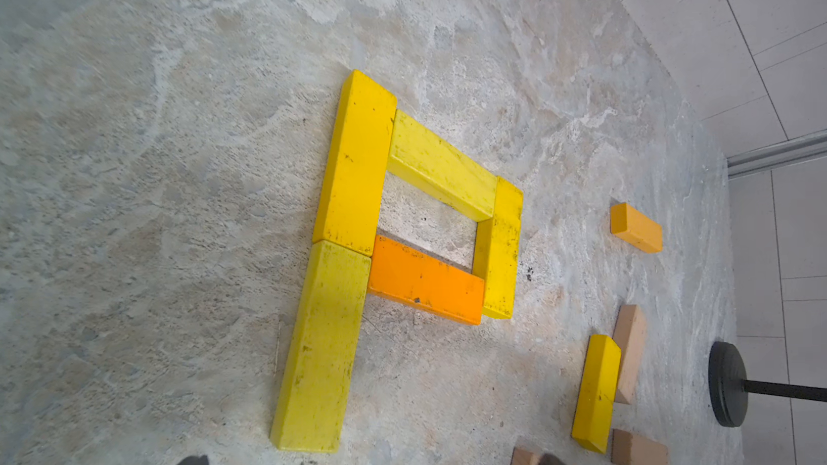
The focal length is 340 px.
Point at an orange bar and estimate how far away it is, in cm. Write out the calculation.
Location: (426, 280)
Edge pixels: (418, 308), (435, 258)
Size in the image = √((435 - 418)² + (308 - 258)²) = 53 px
Physical size ≈ 2.9 cm
Distance from the camera = focal length · physical size / size in the image = 340 · 2.9 / 53 = 18.6 cm
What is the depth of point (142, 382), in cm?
12.6
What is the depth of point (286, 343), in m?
0.156
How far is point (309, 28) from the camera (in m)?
0.178
